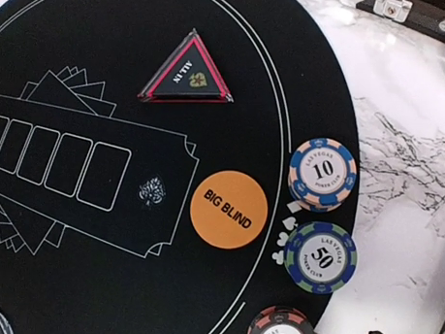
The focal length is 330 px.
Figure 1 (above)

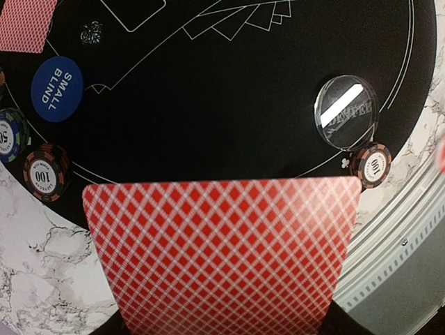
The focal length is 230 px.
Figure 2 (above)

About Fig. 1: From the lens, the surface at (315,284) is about 170mm away.
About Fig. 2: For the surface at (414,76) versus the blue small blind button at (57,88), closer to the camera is the blue small blind button at (57,88).
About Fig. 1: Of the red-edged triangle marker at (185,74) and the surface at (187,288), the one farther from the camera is the red-edged triangle marker at (185,74).
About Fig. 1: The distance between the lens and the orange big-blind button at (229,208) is 207mm.
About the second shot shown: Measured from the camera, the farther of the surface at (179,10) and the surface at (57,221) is the surface at (57,221).
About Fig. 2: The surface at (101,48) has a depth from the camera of 132mm.
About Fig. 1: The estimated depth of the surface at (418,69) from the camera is 216mm.
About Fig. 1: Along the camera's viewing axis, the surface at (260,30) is 244mm out.
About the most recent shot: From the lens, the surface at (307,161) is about 178mm away.
